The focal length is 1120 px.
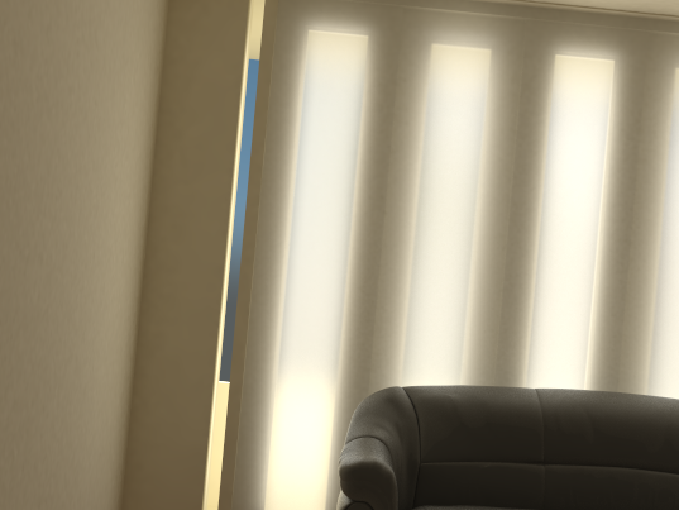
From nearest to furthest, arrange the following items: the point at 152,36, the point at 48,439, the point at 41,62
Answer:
the point at 41,62, the point at 48,439, the point at 152,36

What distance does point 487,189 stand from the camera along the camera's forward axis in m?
4.97

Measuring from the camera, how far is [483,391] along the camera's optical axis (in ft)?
15.2

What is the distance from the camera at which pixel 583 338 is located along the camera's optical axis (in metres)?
4.93

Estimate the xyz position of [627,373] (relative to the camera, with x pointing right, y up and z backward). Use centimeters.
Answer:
(128, -53, -492)

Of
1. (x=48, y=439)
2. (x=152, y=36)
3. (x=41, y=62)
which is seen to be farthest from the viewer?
(x=152, y=36)

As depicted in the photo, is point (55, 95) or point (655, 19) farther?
point (655, 19)

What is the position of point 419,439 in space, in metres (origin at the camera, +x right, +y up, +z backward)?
(0.32, -0.75, -4.52)

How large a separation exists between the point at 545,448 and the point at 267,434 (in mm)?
1229

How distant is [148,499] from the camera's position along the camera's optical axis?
4.92m

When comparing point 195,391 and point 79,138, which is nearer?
point 79,138

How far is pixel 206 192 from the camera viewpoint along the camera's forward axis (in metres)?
4.99

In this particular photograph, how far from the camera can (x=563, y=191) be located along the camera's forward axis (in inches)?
195

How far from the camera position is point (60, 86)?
3.38 m

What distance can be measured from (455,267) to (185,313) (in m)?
1.21

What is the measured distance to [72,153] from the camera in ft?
11.8

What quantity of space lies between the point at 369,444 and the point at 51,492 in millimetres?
1232

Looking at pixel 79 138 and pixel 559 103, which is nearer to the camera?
pixel 79 138

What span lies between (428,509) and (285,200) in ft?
5.09

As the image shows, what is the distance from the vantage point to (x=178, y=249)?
4977 mm

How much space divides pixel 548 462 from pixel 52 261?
2.16 m

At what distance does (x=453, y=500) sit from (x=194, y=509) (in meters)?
1.20

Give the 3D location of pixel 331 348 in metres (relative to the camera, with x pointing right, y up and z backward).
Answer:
(-0.03, -0.41, -4.93)
